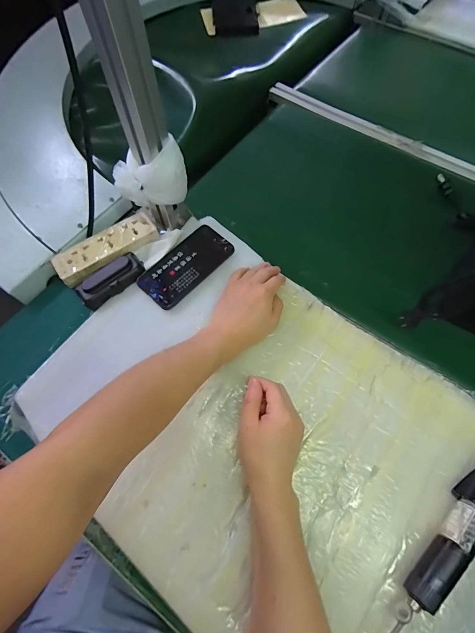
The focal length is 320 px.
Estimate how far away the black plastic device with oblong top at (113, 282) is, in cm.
50.1
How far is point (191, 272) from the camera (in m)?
0.510
